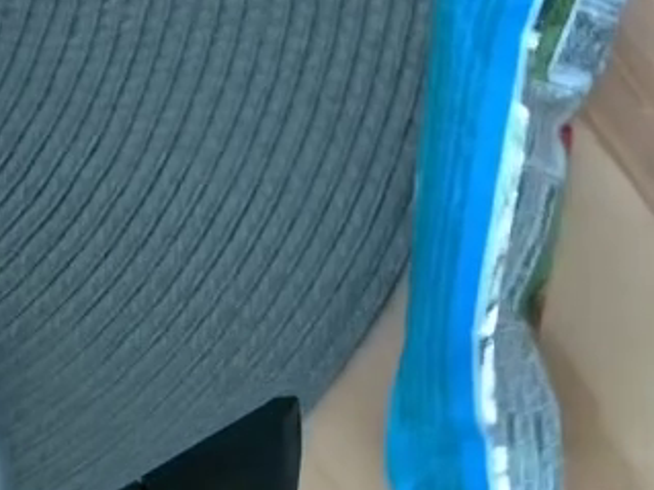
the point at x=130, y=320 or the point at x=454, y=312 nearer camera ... point at x=454, y=312
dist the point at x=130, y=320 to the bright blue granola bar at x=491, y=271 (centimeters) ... 8.7
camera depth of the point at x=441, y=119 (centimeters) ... 12.6
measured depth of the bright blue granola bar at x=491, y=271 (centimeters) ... 11.7
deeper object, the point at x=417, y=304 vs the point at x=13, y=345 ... point at x=13, y=345
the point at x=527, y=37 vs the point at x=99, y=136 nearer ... point at x=527, y=37
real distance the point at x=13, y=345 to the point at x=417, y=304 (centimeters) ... 10.0
